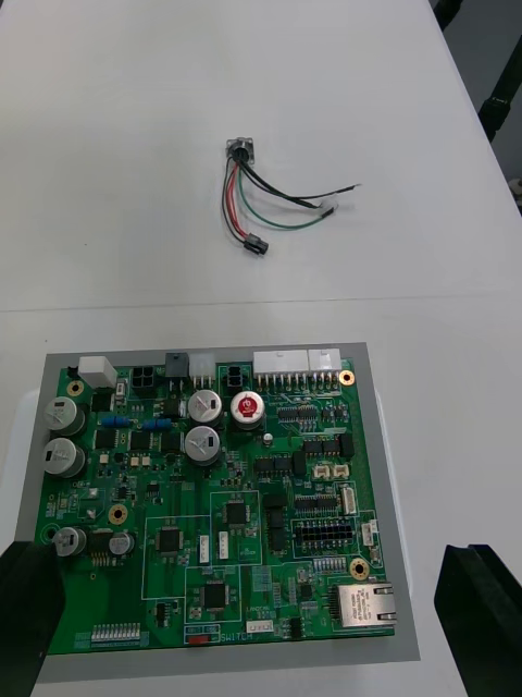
The range from the camera to the harness at (240, 155) is 52.0 centimetres.
The range from the camera to the board at (207, 501) is 22.2 centimetres.
The range from the camera to pixel (98, 224) is 48.9 centimetres.
The range from the camera to pixel (493, 295) is 45.1 centimetres.
The range from the camera to pixel (140, 585) is 20.4 centimetres.
The range from the camera to pixel (337, 459) is 23.0 centimetres.
The camera sees pixel (220, 343) at a depth of 41.9 centimetres.
